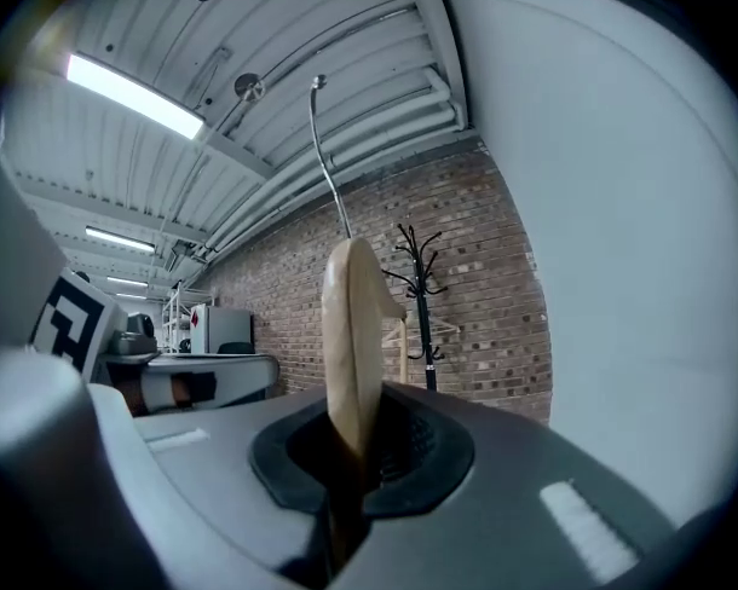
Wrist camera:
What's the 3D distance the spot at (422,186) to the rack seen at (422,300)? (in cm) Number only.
85.0

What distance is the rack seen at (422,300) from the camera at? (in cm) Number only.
87.5

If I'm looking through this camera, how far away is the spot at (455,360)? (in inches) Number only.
37.9

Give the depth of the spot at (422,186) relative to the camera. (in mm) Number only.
1156

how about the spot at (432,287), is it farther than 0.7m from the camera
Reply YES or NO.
YES

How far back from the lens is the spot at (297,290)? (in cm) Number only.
157.4

